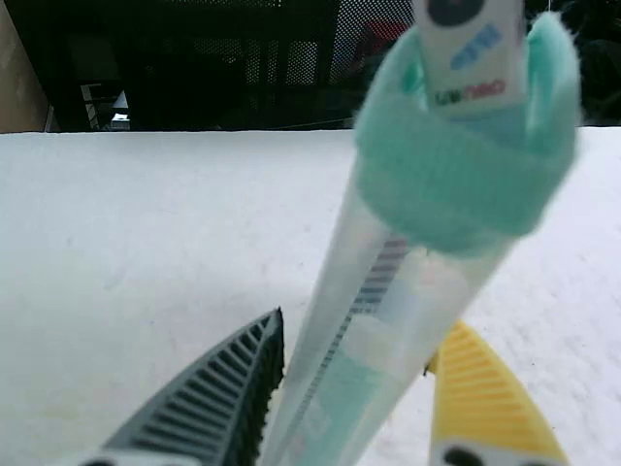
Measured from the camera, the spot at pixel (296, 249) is 355 mm away.
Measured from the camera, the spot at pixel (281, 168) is 444 mm away.
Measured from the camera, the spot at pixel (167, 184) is 401 mm away.
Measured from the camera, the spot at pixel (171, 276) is 319 mm away.
